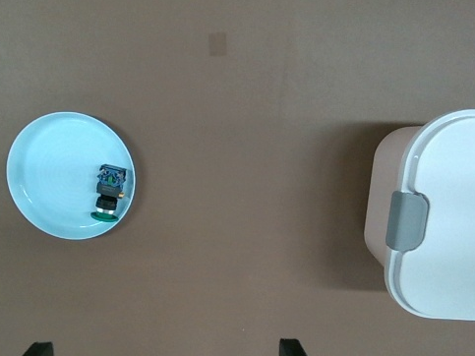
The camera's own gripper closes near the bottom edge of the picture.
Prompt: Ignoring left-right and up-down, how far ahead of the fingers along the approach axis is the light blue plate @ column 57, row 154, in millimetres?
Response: About 395 millimetres along the axis.

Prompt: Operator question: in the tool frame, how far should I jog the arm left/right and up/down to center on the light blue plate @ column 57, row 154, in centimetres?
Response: Go 18.6 centimetres to the left and 9.7 centimetres up.

